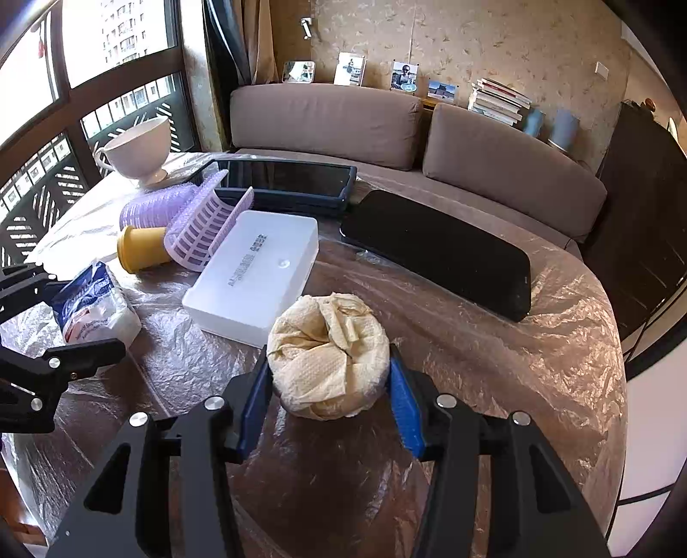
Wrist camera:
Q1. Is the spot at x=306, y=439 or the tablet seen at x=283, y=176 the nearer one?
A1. Of the spot at x=306, y=439 and the tablet seen at x=283, y=176, the camera is closer to the spot at x=306, y=439.

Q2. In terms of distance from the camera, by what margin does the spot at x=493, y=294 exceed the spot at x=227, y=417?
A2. The spot at x=493, y=294 is farther from the camera than the spot at x=227, y=417 by 0.09 m.

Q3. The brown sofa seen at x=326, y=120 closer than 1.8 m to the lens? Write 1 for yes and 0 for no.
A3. 1

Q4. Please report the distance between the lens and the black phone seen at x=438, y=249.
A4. The estimated depth of the black phone seen at x=438, y=249 from the camera is 0.17 m.

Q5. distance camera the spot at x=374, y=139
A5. In camera coordinates, the spot at x=374, y=139 has a depth of 1.01 m.

